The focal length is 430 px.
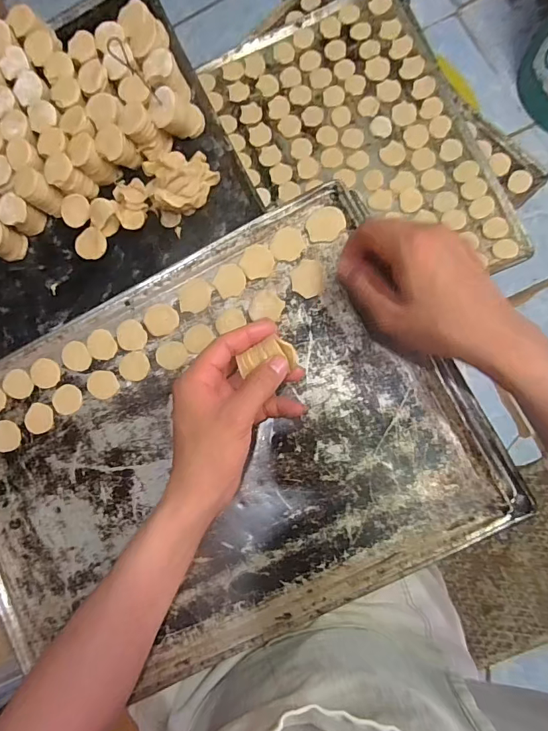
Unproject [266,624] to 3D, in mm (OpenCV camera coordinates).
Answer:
(-8, 229, 351)

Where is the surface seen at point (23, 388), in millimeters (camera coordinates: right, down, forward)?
(-248, 23, 396)

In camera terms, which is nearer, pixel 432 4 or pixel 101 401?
pixel 101 401

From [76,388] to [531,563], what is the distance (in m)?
1.218

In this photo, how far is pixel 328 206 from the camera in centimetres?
42.5

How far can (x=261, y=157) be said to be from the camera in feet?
2.181

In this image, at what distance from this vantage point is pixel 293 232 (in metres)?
0.424

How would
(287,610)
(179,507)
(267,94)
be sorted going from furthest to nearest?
(267,94) → (287,610) → (179,507)

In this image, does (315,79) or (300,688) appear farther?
(315,79)

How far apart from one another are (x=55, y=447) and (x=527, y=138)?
60.21 inches

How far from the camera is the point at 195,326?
1.347 ft

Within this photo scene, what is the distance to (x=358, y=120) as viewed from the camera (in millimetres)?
678

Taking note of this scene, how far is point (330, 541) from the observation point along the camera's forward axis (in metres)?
0.370

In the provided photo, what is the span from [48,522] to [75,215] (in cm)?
31.7

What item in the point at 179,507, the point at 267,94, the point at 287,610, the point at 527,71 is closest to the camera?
the point at 179,507

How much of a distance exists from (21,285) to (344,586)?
0.444m

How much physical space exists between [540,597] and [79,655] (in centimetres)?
122.3

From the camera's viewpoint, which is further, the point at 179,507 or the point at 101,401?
the point at 101,401

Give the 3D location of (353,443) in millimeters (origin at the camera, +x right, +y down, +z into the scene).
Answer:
(69, 73, 391)

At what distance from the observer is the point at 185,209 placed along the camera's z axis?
0.443 metres

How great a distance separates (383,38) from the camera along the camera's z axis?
70.7 cm

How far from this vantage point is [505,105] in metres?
1.428

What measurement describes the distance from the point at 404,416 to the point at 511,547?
99.9cm
